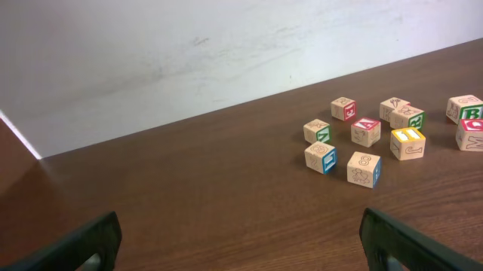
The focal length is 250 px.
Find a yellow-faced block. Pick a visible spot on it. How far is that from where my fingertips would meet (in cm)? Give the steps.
Where the fingertips would meet: pixel (240, 222), depth: about 9.5 cm
Yellow-faced block: pixel (407, 143), depth: about 31.2 cm
Ahead = object depth - fingertip depth = 31.2 - 9.5 = 21.7 cm
Right of the fingertips: about 21.3 cm
Down from the fingertips: about -2.4 cm
Straight-line distance = sqrt(ahead^2 + right^2 + down^2) = sqrt(21.7^2 + 21.3^2 + (-2.4)^2) = 30.5 cm
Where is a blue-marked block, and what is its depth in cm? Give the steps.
Location: (364, 169)
Opposite edges: (347, 166), (380, 173)
Size in the image = sqrt((380 - 347)^2 + (173 - 166)^2) = 34 px
Actual size: about 4.0 cm
Distance from the camera = focal length * actual size / size in the image = 250 * 4.0 / 34 = 29.4 cm
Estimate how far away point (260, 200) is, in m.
0.33
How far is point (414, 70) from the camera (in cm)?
54.0
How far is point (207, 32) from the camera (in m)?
0.54
